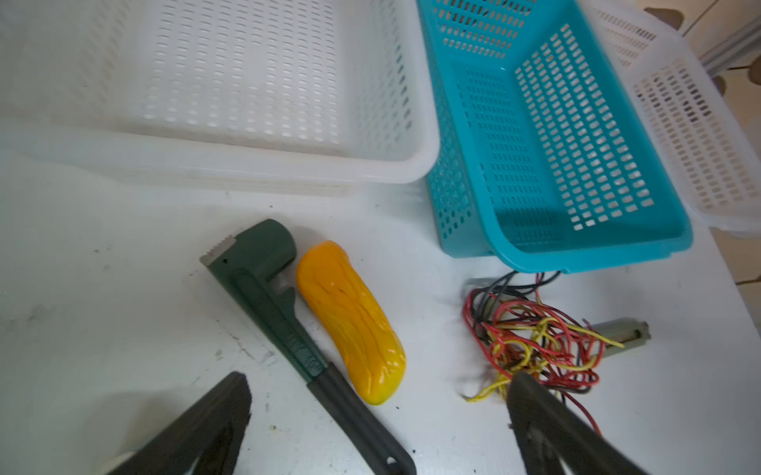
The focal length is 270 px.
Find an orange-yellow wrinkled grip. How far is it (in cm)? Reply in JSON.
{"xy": [342, 302], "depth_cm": 19.1}
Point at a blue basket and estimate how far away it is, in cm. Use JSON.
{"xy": [553, 193], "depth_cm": 36.3}
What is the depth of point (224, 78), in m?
0.259
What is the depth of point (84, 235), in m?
0.189
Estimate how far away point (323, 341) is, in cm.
21.7
